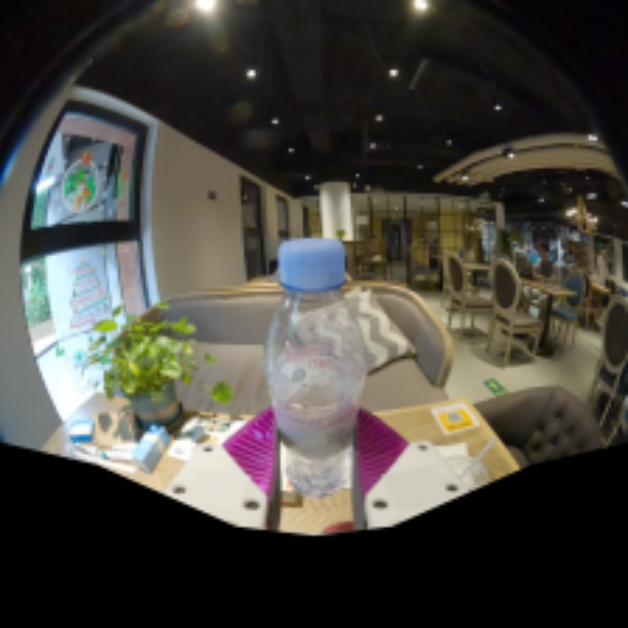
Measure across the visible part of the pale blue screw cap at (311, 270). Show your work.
Real size ~ 1.8 cm
Opposite edges: (311, 239), (311, 292)
Apparent size = 292 - 239 = 53 px
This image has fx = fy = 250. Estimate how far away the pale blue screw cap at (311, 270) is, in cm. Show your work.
Depth = focal length * real size / apparent size = 250 * 1.8 / 53 = 8.5 cm
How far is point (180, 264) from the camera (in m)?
1.94
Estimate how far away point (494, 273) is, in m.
1.84
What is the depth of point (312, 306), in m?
0.09
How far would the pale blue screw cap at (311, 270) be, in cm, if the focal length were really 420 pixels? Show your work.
Depth = focal length * real size / apparent size = 420 * 1.8 / 53 = 14.3 cm
